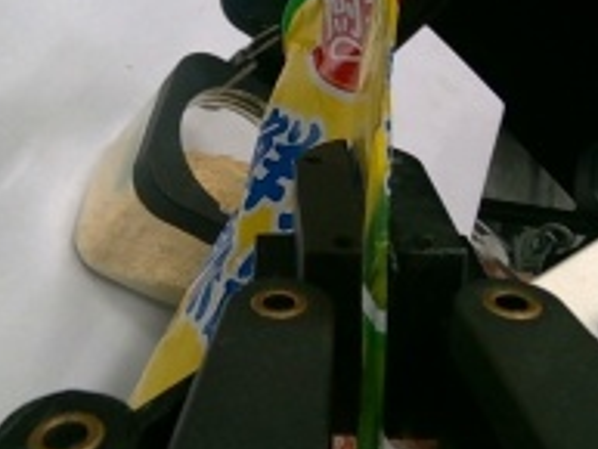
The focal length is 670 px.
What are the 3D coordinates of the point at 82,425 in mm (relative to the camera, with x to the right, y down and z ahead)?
(-20, 18, 62)

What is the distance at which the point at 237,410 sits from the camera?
0.061m

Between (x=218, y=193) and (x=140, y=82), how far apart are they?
0.092 meters

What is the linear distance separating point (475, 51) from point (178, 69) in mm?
1230

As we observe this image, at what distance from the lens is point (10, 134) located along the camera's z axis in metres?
0.293

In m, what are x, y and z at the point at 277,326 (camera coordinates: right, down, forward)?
(-0.002, 0.011, 0.073)

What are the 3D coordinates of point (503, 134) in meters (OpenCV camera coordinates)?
(0.508, -0.225, 1.675)

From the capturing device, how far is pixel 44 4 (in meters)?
0.327

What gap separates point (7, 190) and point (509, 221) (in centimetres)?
139.8

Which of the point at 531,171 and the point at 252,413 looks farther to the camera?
the point at 531,171

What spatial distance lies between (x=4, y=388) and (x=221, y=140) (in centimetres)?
16.7

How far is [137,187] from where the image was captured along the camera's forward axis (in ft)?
0.782

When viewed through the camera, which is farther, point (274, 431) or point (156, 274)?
point (156, 274)

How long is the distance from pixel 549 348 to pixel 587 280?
98 millimetres

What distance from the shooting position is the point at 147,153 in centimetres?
23.5

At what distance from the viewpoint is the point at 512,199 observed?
1.612m

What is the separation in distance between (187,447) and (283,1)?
0.230 metres

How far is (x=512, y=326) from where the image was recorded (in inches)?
2.87

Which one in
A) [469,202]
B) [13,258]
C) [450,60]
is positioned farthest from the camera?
[450,60]

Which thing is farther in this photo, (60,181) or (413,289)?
(60,181)

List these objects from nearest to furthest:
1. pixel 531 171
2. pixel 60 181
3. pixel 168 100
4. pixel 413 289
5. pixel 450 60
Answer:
pixel 413 289
pixel 168 100
pixel 60 181
pixel 450 60
pixel 531 171

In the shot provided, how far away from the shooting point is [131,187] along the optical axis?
0.262 meters

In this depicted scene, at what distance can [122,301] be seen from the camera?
29.7 centimetres
